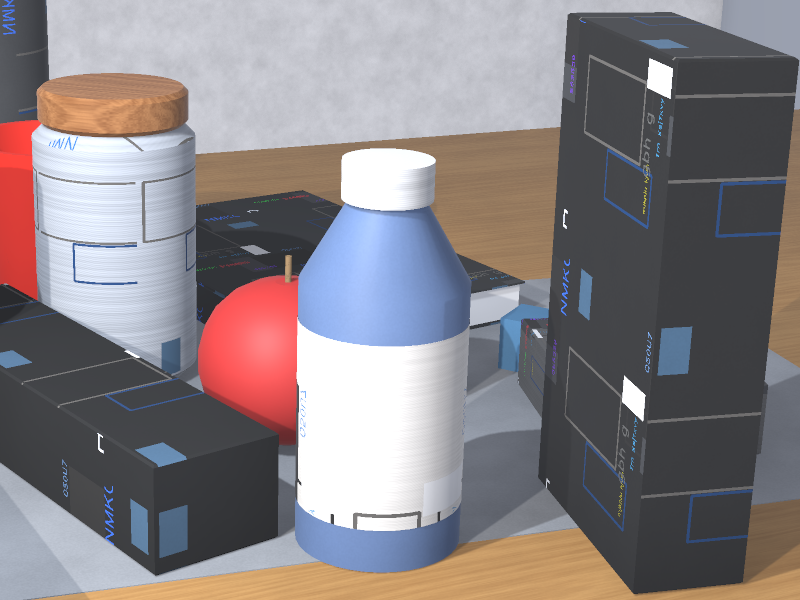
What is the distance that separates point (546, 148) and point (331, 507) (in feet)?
2.115

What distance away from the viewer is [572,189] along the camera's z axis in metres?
0.564

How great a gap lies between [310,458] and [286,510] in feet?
0.162

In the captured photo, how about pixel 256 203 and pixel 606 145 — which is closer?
pixel 606 145

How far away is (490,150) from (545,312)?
42.1 cm

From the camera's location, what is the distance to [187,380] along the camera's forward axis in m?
0.699

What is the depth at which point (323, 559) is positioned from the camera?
1.789ft

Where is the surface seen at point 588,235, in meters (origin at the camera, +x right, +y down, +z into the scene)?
(0.063, -0.022, 0.552)

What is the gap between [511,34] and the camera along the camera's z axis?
14.420 feet

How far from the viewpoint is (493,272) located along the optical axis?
79.8 cm

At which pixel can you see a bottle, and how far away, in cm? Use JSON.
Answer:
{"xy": [381, 374], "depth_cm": 51.8}

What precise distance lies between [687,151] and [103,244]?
0.266 m

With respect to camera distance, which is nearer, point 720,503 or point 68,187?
point 720,503

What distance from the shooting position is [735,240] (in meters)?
0.500

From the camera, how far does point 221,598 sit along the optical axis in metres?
0.521

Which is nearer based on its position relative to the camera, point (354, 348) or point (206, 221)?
point (354, 348)

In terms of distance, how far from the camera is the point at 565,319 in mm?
577

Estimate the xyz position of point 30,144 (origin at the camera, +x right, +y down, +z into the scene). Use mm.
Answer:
(-173, -73, 773)
